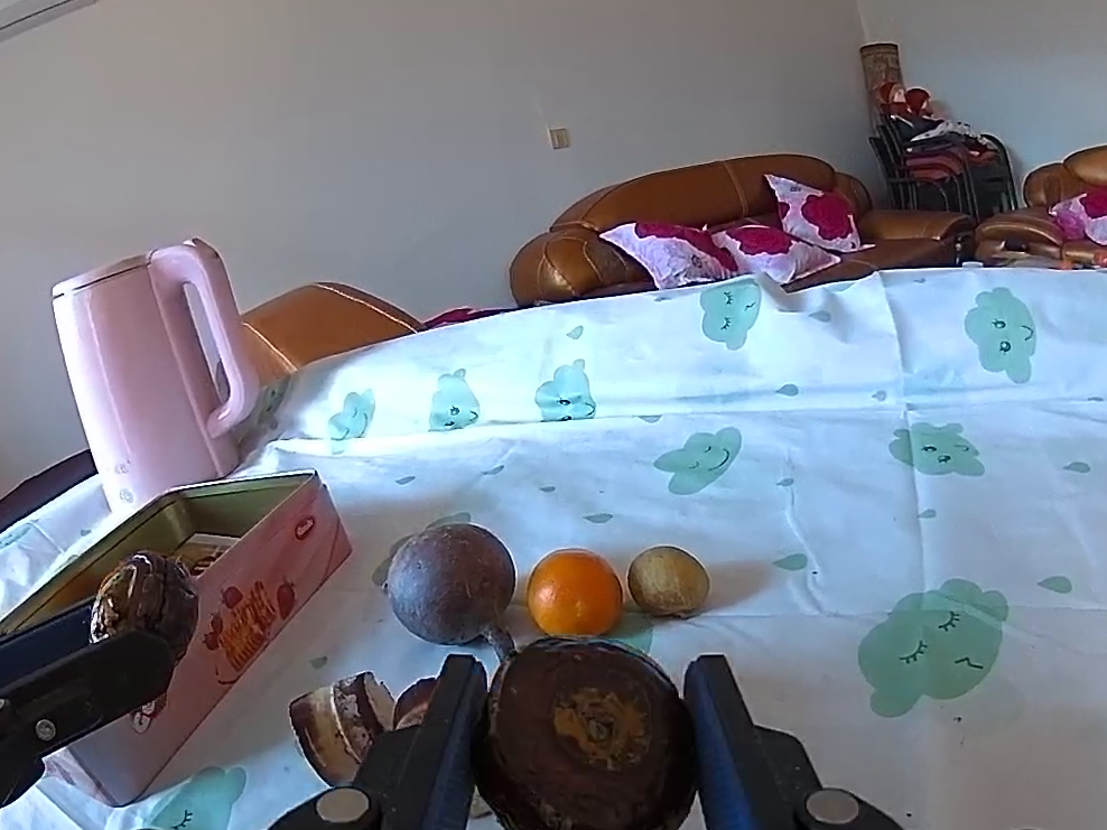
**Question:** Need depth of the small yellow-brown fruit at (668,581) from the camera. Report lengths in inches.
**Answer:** Somewhere near 9.5 inches.

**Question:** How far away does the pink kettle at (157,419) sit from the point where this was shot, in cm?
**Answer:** Roughly 50.0 centimetres from the viewpoint.

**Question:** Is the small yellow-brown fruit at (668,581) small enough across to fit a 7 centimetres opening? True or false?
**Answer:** true

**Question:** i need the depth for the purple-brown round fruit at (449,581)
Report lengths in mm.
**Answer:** Close to 244 millimetres.

